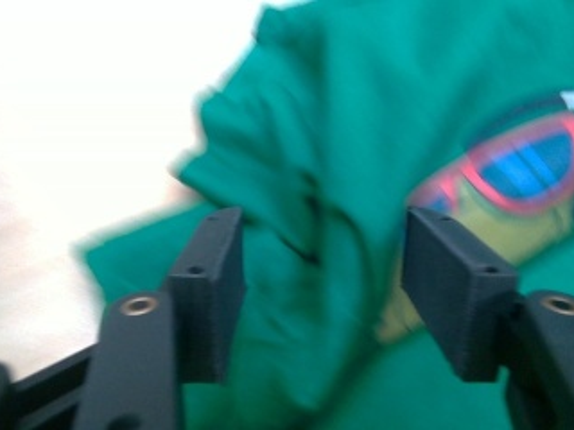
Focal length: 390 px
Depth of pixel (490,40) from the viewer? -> 12.5 centimeters
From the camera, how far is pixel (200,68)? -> 19.5 centimeters
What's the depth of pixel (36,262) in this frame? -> 13.4 centimeters
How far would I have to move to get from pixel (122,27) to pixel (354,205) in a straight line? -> 18.3 centimeters
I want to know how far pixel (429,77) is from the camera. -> 10.6 centimeters
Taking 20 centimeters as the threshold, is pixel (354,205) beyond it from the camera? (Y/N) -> N
